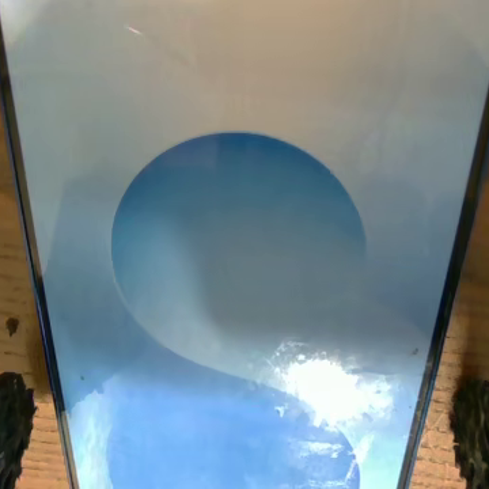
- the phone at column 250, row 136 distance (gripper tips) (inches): 2.2
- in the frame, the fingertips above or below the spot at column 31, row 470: above
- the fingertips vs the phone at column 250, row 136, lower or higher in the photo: lower
